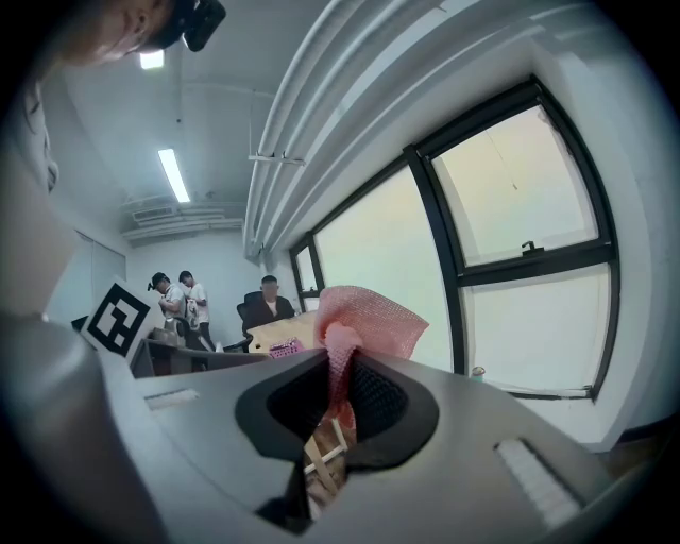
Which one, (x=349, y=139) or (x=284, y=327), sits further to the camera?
(x=284, y=327)

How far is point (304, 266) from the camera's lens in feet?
8.88

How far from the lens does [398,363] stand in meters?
0.08

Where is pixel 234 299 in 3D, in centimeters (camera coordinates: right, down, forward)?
(-232.6, 65.2, 304.5)

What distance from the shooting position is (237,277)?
3189mm

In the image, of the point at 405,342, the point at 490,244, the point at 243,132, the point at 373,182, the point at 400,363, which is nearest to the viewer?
the point at 400,363

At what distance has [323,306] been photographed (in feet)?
0.42

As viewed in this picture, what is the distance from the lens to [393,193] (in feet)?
3.73

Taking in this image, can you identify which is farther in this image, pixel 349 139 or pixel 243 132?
pixel 243 132

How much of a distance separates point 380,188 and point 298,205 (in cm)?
100.4

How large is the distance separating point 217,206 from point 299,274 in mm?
2314

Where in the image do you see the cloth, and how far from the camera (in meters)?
[356,318], 0.122 meters

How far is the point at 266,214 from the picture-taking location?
1807 millimetres

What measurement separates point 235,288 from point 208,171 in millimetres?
2345

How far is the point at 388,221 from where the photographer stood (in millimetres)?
1229

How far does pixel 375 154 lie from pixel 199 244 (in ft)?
12.76

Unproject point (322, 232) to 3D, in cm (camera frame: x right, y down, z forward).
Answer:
(-25.8, -48.6, 207.0)

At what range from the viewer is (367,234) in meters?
1.45
